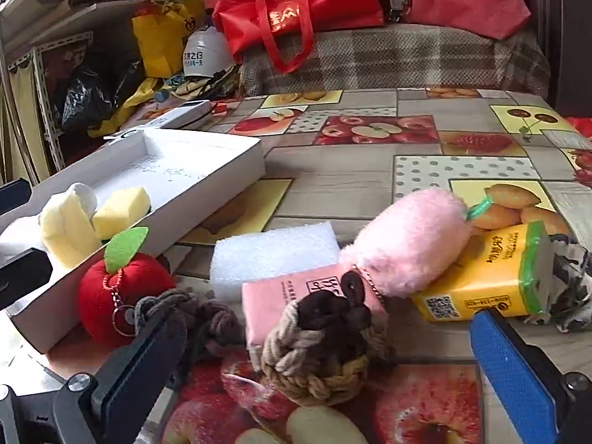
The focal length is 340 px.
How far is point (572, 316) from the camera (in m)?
0.158
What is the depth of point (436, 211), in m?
0.168
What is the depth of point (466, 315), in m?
0.162
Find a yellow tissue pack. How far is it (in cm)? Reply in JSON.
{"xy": [487, 278], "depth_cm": 15.3}
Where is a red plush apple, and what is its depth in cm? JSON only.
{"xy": [110, 295], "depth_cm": 16.2}
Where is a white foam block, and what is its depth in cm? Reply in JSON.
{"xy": [270, 256], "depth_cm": 22.6}
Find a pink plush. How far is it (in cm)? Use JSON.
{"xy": [410, 239], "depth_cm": 16.0}
